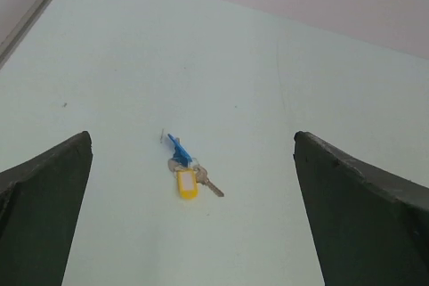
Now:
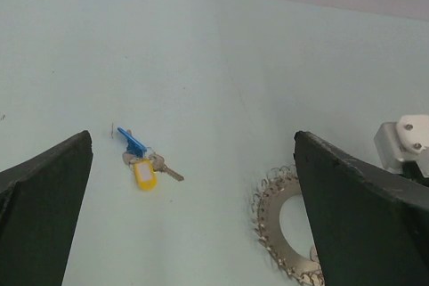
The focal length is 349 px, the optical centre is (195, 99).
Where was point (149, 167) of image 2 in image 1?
[192, 178]
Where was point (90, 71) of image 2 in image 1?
[148, 75]
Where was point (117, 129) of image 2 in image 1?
[167, 135]
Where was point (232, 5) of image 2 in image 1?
[294, 32]
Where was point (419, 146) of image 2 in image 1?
out of view
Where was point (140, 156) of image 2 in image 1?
[185, 165]
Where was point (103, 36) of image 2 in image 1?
[165, 43]
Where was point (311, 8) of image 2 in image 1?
[373, 46]
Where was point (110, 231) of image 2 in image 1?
[147, 233]
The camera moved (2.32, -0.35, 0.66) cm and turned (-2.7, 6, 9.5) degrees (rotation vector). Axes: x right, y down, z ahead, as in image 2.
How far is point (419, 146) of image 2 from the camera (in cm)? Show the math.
Match in image 1: out of view, so can't triangulate
Estimated depth ≈ 29.8 cm
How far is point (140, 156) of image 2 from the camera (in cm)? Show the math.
Match in image 1: (185, 165)
Lens distortion: small
Without the rotation = (185, 165) rotated by (2.7, -6, -9.5) degrees = (158, 152)
Disparity in x = 158 - 140 = 18 px
Pixels from centre = 158 - 195 = -37 px
Depth = (focal length * move right - pixels from centre * move ahead) / disparity = (349 * 2.32 - (-37) * 0.66) / 18 = (809.68 - (-24.42)) / 18 = 834.1 / 18 = 46.3 cm
